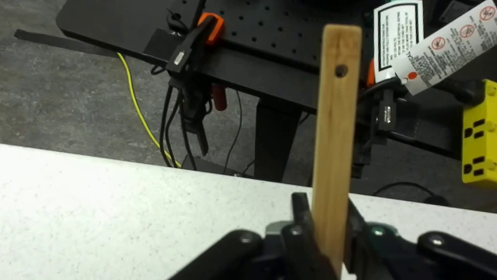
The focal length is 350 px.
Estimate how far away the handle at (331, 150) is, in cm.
12.6
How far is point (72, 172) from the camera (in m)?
0.332
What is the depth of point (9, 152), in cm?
34.0
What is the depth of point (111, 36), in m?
0.425
